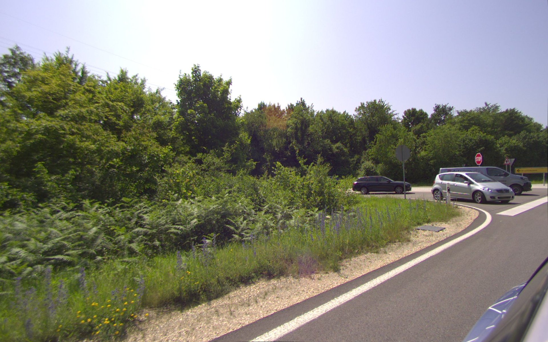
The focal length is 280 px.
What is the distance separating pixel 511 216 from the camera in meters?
9.43

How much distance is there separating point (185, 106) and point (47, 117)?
8985 mm

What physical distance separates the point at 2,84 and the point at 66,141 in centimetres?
972

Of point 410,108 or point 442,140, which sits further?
point 410,108

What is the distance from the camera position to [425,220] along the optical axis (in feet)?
27.0

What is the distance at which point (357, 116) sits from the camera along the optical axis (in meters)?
56.7

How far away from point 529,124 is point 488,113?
25.7ft

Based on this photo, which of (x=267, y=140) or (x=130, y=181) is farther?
(x=267, y=140)

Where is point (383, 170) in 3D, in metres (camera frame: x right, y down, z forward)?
(16.65, 0.30, 41.61)

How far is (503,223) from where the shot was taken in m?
8.17

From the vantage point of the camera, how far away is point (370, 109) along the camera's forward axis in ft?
179

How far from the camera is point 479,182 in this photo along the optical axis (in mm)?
14136

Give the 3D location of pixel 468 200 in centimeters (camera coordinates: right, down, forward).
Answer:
(1056, 167, 1513)

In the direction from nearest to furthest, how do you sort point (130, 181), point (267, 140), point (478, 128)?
1. point (130, 181)
2. point (267, 140)
3. point (478, 128)

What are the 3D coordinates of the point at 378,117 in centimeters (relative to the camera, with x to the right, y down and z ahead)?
(1910, -855, 4991)

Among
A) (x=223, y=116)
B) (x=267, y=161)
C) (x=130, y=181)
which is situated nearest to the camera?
(x=130, y=181)

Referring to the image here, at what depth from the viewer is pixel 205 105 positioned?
15526 millimetres

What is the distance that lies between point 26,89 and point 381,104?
170ft

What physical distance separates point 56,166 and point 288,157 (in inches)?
1545

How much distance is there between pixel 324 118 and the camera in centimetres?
5147

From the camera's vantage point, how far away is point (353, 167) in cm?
5008

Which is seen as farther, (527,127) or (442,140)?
(527,127)

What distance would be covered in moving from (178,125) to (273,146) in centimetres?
2997
